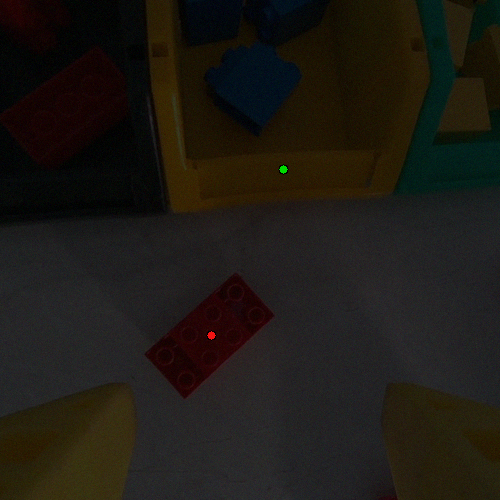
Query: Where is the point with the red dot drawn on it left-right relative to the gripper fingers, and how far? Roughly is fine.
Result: 1 in to the left
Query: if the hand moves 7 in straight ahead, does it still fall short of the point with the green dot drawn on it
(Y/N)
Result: N
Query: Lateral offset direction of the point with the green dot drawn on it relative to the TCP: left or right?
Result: right
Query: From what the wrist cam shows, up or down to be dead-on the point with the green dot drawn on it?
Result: up
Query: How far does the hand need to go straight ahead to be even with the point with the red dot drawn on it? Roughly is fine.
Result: 4 in
